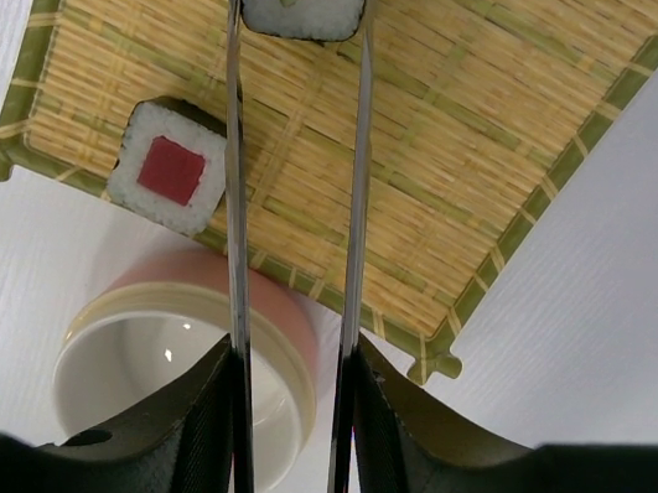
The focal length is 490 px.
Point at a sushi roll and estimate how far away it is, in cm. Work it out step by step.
Pixel: (166, 178)
Edge pixels: (152, 219), (194, 107)
Span in the image = √((194 - 152)² + (219 - 107)²) = 120 px
Real span ≈ 4.6 cm
Depth = focal length · real span / span in the image = 490 · 4.6 / 120 = 18.8 cm
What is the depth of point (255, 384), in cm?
24.6
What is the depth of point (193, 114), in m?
0.18
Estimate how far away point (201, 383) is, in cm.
9.9
